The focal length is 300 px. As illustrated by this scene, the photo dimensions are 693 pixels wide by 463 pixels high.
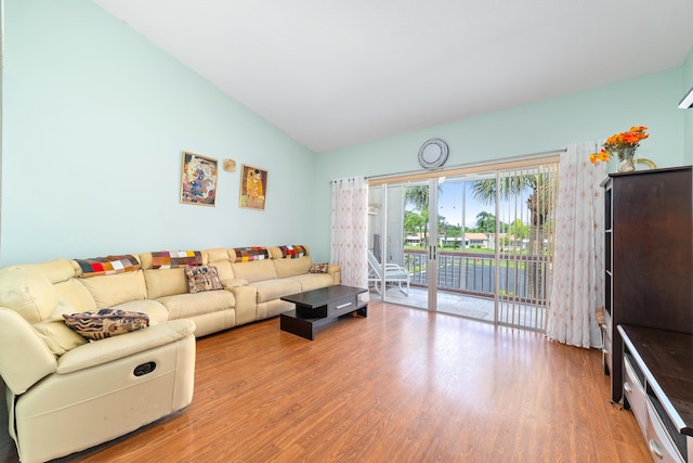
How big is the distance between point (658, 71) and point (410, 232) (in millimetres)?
3113

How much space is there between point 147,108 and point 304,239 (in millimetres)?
3079

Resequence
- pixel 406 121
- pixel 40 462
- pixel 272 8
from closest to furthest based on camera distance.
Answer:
pixel 40 462 → pixel 272 8 → pixel 406 121

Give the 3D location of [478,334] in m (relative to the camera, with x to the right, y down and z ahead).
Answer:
(1.52, 1.19, 3.46)

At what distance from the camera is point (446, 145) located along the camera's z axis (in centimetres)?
409

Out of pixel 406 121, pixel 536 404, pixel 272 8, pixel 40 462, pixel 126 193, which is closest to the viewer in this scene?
pixel 40 462

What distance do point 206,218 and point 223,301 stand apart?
1351mm

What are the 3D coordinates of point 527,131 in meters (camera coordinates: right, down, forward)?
(2.13, -1.17, 3.50)

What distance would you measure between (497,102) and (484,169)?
79 cm

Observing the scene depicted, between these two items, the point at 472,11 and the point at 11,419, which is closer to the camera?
the point at 11,419

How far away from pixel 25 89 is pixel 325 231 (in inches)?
160

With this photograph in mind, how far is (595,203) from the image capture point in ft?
9.95

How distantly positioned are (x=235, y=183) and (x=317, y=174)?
173 centimetres

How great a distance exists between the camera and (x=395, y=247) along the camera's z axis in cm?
494

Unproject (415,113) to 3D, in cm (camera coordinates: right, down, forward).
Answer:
(92, -158, 400)

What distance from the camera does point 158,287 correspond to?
3393mm

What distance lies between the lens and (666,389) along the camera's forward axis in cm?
138

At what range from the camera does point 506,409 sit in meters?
2.09

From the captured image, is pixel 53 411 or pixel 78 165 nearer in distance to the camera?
pixel 53 411

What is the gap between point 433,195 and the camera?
171 inches

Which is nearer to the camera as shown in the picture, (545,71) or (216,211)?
(545,71)

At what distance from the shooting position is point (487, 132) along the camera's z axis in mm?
3781

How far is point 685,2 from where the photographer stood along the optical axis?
7.25ft
